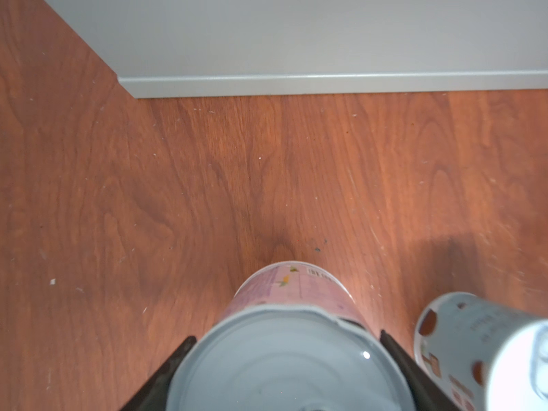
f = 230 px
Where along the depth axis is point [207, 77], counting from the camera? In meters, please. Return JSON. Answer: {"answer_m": 0.166}
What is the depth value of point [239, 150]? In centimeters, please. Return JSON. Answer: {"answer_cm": 18.1}
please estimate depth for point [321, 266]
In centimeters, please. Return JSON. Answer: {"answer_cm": 17.0}
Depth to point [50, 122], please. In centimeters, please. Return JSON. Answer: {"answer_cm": 18.4}
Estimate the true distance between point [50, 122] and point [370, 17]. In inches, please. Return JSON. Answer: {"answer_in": 8.9}
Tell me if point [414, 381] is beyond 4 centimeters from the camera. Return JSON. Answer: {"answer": true}
